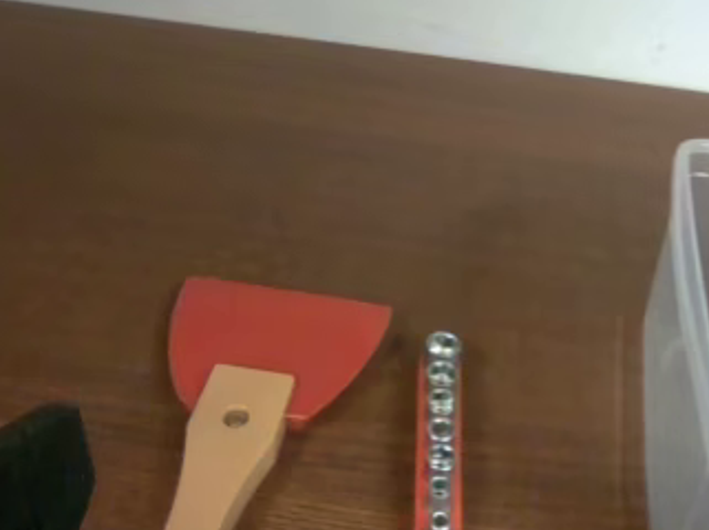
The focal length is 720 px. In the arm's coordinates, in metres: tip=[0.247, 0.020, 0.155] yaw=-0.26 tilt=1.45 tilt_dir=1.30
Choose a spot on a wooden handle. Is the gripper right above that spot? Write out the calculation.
Wooden handle: pixel (239, 414)
Going straight down, the gripper lands: below the picture
Error right in the picture ≈ -0.058 m
Error up in the picture ≈ 0.122 m
Picture right, in the arm's axes = (cos(yaw), sin(yaw)) = (cos(-0.26), sin(-0.26)) = (0.966, -0.257)
Picture up, in the arm's axes = (-sin(yaw), cos(yaw)) = (0.257, 0.966)
Move = error right × picture right + error up × picture up = -0.058 × (0.966, -0.257) + 0.122 × (0.257, 0.966) = (-0.025, 0.133) m
Target = tip + move = (0.247, 0.020) + (-0.025, 0.133) = (0.222, 0.153) m
Distance to move = √((-0.025)² + 0.133²) = 0.135 m
Lined up (within 0.02 m)? 0.135 ≥ 0.02, so no
